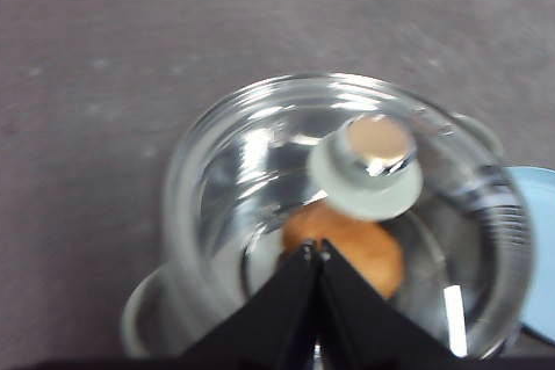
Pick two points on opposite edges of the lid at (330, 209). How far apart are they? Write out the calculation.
Actual size ~ 24.0 cm
Edges: (165, 199), (525, 222)
Size in the image = sqrt((525 - 165)**2 + (222 - 199)**2) = 361 px
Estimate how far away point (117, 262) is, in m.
0.433
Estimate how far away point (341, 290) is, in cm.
10.1
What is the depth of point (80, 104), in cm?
54.4
